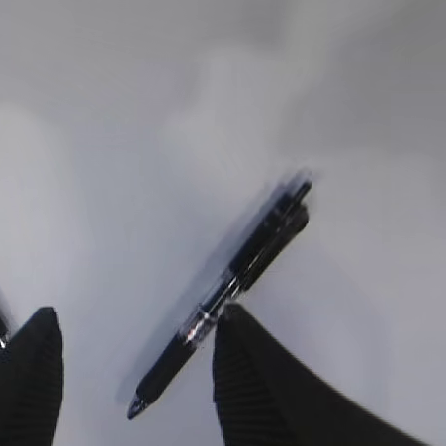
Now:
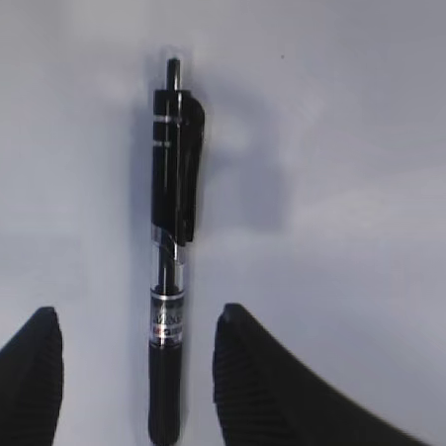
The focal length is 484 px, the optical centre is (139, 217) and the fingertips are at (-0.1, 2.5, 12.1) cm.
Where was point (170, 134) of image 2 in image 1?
[278, 225]
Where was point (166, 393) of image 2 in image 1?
[167, 372]
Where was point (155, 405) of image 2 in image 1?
[155, 376]
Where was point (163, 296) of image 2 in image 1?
[207, 314]
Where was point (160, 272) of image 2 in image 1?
[214, 297]
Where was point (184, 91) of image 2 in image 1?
[301, 205]
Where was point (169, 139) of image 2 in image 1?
[275, 227]
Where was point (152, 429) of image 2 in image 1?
[140, 389]
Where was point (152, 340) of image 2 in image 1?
[180, 335]
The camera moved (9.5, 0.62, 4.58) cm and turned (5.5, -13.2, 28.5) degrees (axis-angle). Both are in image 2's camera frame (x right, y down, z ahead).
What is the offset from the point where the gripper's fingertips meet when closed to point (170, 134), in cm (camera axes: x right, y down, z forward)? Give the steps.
Same point in image 1: (278, 225)
Lens distortion: small
With the camera's turn undone = (278, 225) rotated by (-5.5, 13.2, -28.5) degrees = (402, 170)
Disparity in x = 402 - 170 = 232 px
Pixels from centre = 402 - 139 = 263 px
Depth = (focal length * move right - pixels from centre * move ahead) / disparity = (484 * 9.5 - 263 * 4.58) / 232 = (4598 - 1204.54) / 232 = 3393.46 / 232 = 14.6 cm
Right of the camera = (x - centre x) * depth / focal length = (170 - 139) * 14.6 / 484 = 0.9 cm
Down from the camera = (y - centre y) * depth / focal length = (134 - 217) * 14.6 / 484 = -2.5 cm
Offset = (right, down, depth) - fingertips = (0.9, -2.5, 14.6) - (-0.1, 2.5, 12.1) = (1.0, -5.0, 2.5) cm
If I closed now, would that point be between the fingertips? no
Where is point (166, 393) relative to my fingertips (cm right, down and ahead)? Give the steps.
Same point in image 1: (167, 372)
Lens distortion: small
With the camera's turn undone = (167, 372) rotated by (-5.5, 13.2, -28.5) degrees = (372, 370)
Disparity in x = 372 - 166 = 206 px
Pixels from centre = 372 - 139 = 233 px
Depth = (focal length * move right - pixels from centre * move ahead) / disparity = (484 * 9.5 - 233 * 4.58) / 206 = (4598 - 1067.14) / 206 = 3530.86 / 206 = 17.1 cm
Right of the camera = (x - centre x) * depth / focal length = (166 - 139) * 17.1 / 484 = 1.0 cm
Down from the camera = (y - centre y) * depth / focal length = (393 - 217) * 17.1 / 484 = 6.2 cm
Offset = (right, down, depth) - fingertips = (1.0, 6.2, 17.1) - (-0.1, 2.5, 12.1) = (1.1, 3.7, 5.0) cm
If I closed now, would that point be between the fingertips? no
